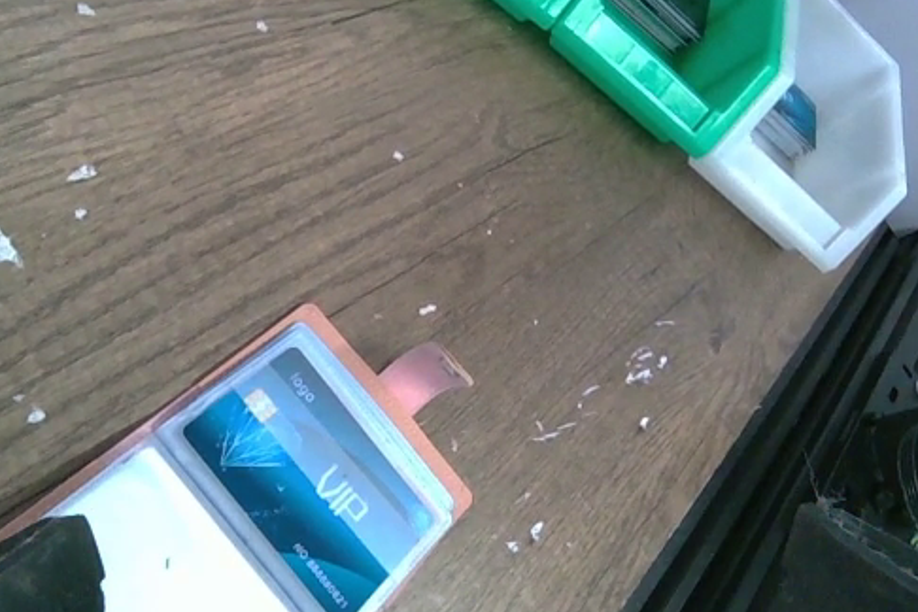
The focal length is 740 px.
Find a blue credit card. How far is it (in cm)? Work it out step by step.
Location: (282, 442)
Edge pixels: (234, 384), (389, 575)
Size in pixels = √((389 − 234)² + (575 − 384)²) = 246 px
Real size ≈ 8.6 cm
Depth = focal length × real size / size in pixels = 740 × 8.6 / 246 = 25.9 cm
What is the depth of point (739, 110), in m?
0.430
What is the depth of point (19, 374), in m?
0.233
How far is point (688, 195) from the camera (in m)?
0.471
